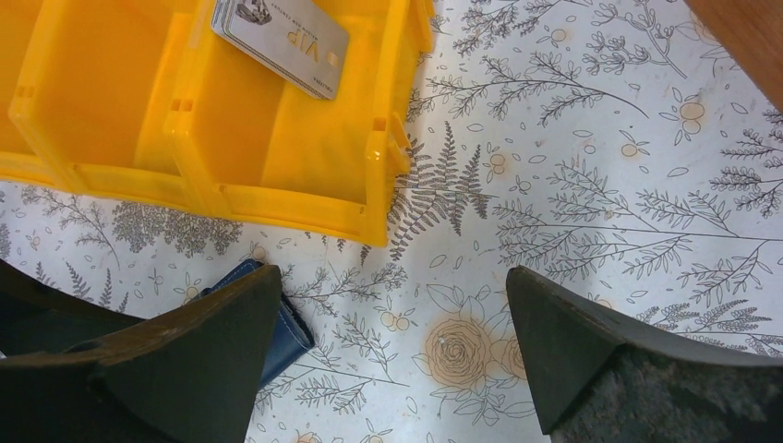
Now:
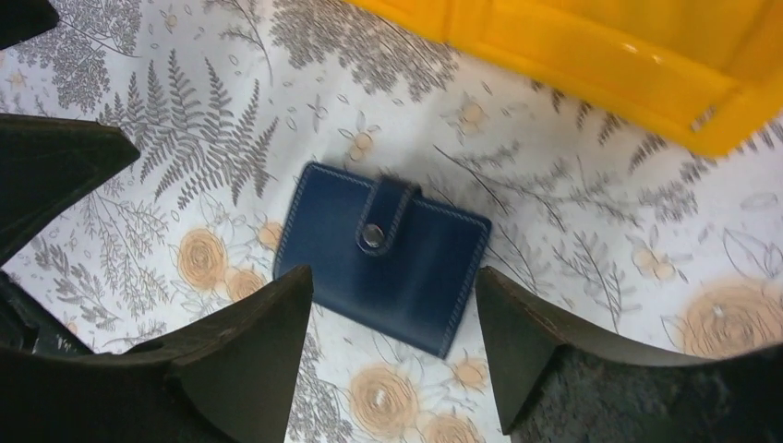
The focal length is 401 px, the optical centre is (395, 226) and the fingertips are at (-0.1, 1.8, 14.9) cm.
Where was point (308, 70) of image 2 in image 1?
[144, 252]
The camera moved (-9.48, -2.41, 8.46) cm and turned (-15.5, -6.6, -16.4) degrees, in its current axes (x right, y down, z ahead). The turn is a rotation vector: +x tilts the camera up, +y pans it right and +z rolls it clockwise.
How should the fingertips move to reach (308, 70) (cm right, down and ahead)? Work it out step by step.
In image 1: (144, 252)
Lens distortion: small
Without the rotation = (144, 252) rotated by (15.5, 6.6, 16.4) degrees = (213, 81)
Parallax in x = 213 - 308 = -95 px
Pixels from centre = 213 - 395 = -182 px
Depth = (focal length × move right - pixels from centre × move ahead) / parallax = (401 × (-9.48) - (-182) × 8.46) / (-95) = (-3801.48 - (-1539.72)) / (-95) = -2261.76 / (-95) = 23.8 cm
Right of the camera = (x - centre x) × depth / focal length = (308 - 395) × 23.8 / 401 = -5.2 cm
Down from the camera = (y - centre y) × depth / focal length = (70 - 226) × 23.8 / 401 = -9.3 cm
From the fingertips = (right, down, depth) - fingertips = (-5.2, -9.3, 23.8) - (-0.1, 1.8, 14.9) = (-5.1, -11.1, 8.9) cm
Is that point where the fingertips would close? no
